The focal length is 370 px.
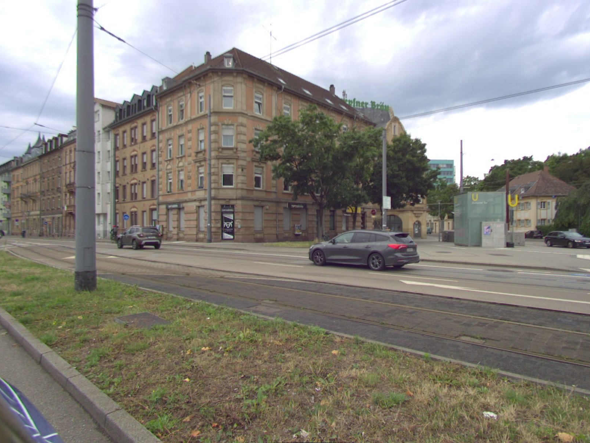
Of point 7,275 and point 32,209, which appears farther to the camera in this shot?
point 32,209

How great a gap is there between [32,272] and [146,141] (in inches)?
1330

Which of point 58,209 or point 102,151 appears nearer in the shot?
point 102,151

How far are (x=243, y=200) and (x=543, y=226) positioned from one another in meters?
57.4

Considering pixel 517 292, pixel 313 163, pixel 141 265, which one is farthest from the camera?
pixel 313 163

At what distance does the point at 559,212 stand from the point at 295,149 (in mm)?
53567

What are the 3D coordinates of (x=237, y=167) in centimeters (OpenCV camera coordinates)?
(-523, -483, 3377)

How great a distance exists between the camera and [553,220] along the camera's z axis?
6574 centimetres

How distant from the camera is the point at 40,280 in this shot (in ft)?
32.9

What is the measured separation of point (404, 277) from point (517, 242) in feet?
85.5

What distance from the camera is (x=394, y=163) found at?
37571 mm

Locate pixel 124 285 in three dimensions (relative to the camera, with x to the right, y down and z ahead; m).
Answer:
(-4.03, 1.48, 8.95)

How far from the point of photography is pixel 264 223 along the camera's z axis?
35839mm

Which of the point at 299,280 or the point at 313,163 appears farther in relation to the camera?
the point at 313,163

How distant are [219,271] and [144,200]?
113ft

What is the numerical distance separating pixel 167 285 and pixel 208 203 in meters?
23.4

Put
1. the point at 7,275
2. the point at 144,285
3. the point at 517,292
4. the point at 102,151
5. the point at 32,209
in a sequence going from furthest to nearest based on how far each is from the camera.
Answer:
the point at 32,209
the point at 102,151
the point at 7,275
the point at 144,285
the point at 517,292

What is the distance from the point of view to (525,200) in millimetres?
68028

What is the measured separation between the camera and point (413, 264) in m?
12.1

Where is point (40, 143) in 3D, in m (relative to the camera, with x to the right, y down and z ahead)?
(-51.76, -15.48, 77.53)

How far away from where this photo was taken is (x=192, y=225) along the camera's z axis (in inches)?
1414

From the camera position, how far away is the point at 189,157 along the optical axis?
3640 centimetres

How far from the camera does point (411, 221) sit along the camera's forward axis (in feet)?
188
